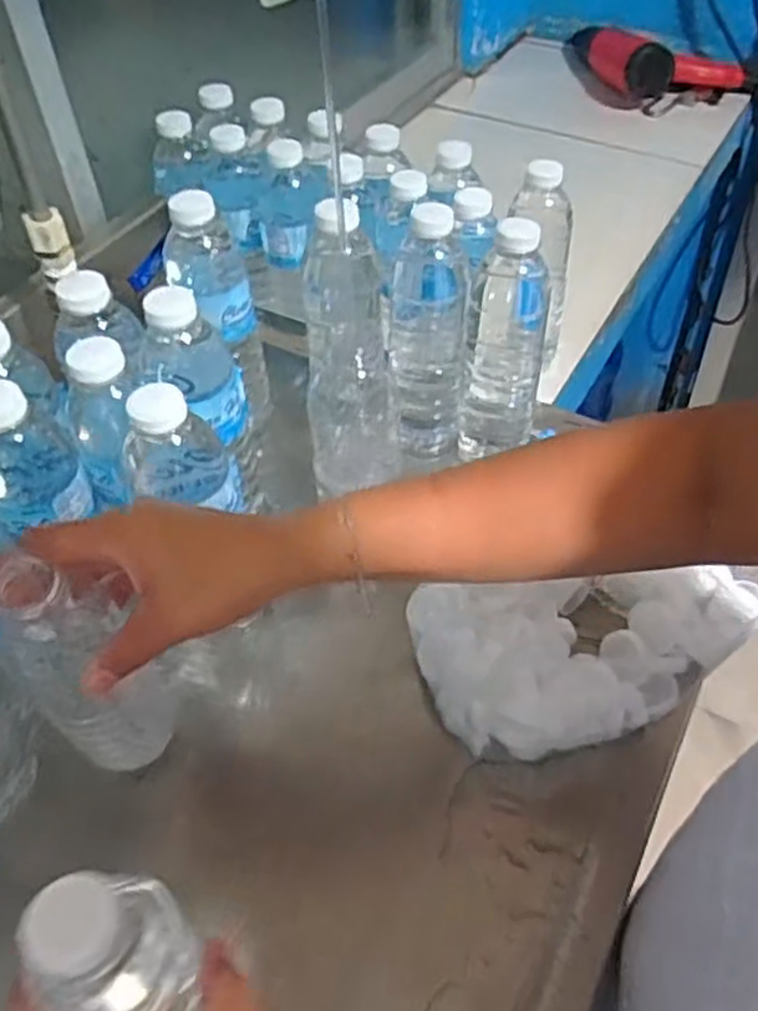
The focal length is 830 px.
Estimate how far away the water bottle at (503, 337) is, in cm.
64.4
